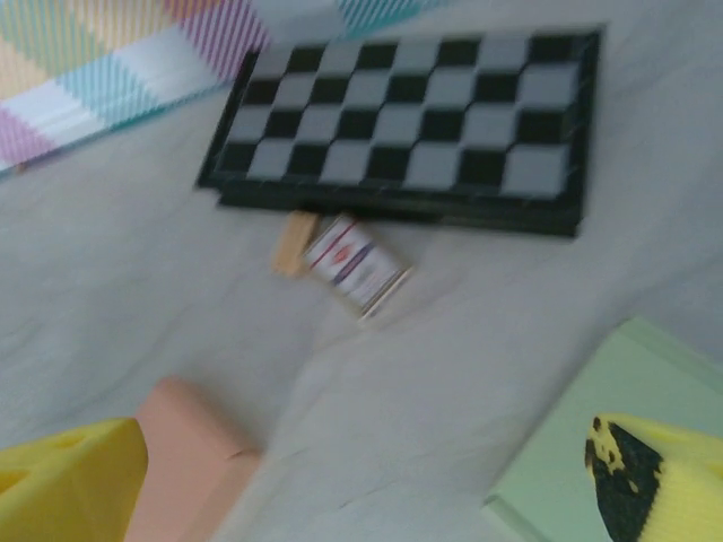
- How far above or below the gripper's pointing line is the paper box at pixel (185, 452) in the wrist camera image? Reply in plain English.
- In the wrist view, the vertical jog that puts the tool tip in line with the paper box at pixel (185, 452) is 20.9 cm down.
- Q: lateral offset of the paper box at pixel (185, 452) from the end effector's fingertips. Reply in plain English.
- Laterally, the paper box at pixel (185, 452) lies away from the gripper tips by 13.7 cm left.
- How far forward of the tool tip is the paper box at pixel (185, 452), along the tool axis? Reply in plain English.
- To be level with the paper box at pixel (185, 452), the gripper must still advance 18.1 cm.
